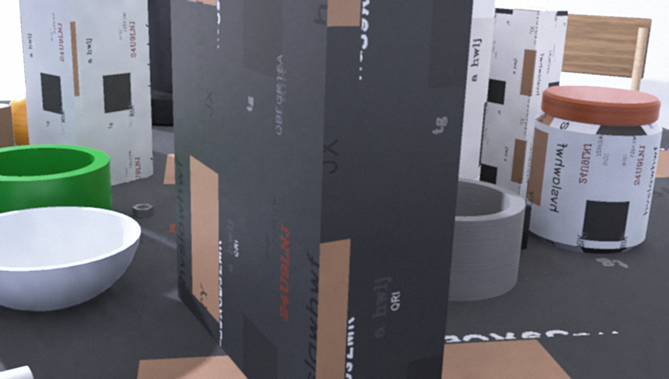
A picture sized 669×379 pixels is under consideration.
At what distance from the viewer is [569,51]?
2493 millimetres

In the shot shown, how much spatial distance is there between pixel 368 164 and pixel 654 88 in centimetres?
270.6

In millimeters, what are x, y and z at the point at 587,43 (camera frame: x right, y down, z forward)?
(809, -468, 2464)

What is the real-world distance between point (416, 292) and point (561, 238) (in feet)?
0.821

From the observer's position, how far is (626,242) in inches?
20.20

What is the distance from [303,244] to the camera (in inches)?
11.09

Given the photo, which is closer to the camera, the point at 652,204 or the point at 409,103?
the point at 409,103

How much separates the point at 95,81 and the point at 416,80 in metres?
0.389

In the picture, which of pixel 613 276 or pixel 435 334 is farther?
pixel 613 276

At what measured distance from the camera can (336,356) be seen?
28.7 centimetres

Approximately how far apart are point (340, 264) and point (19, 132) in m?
0.509

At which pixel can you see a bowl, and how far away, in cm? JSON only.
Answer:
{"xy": [60, 246], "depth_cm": 45.9}

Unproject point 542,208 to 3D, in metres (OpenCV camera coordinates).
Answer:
(0.142, 0.013, 0.526)

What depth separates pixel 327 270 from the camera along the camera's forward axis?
275 millimetres

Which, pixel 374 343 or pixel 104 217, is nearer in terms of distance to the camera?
pixel 374 343

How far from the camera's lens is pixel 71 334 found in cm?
38.3

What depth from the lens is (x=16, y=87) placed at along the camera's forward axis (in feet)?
13.149

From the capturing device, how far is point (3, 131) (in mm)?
609
